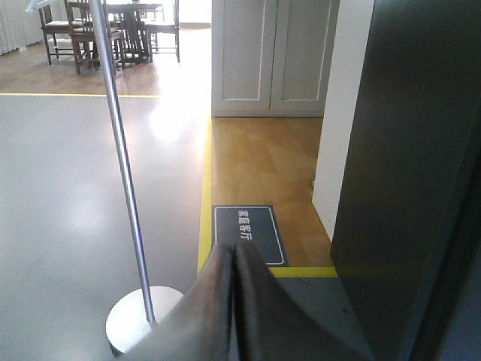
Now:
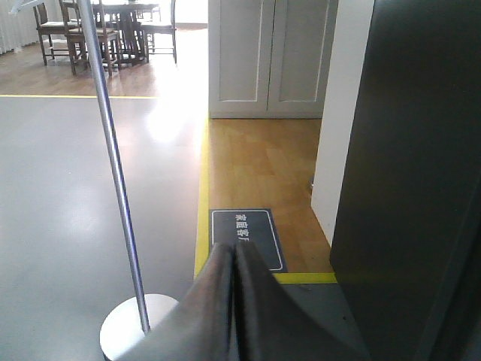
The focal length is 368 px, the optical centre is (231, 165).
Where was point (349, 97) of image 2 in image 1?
[350, 95]
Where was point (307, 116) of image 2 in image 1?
[308, 115]
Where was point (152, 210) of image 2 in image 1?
[156, 206]
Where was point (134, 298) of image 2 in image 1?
[139, 290]
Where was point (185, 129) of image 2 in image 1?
[188, 128]
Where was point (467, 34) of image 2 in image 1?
[462, 33]
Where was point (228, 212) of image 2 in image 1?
[231, 208]
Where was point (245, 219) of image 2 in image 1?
[247, 215]
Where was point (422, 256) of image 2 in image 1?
[418, 247]
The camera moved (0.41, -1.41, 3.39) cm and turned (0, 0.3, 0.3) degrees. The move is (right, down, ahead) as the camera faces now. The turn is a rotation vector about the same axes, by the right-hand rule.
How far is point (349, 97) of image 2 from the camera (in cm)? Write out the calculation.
Same point in image 1: (350, 95)
Lens distortion: small
With the camera's turn undone = (350, 95) rotated by (0, -0.3, -0.3) degrees = (348, 95)
Shift in y = 95 - 97 = -2 px, too small to triangulate
Estimated depth ≈ 134.4 cm
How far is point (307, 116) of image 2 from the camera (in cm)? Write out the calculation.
Same point in image 1: (308, 115)
Lens distortion: small
With the camera's turn undone = (308, 115) rotated by (0, -0.3, -0.3) degrees = (306, 115)
Shift in x = 306 - 307 = -1 px, too small to triangulate
Estimated depth ≈ 301.9 cm
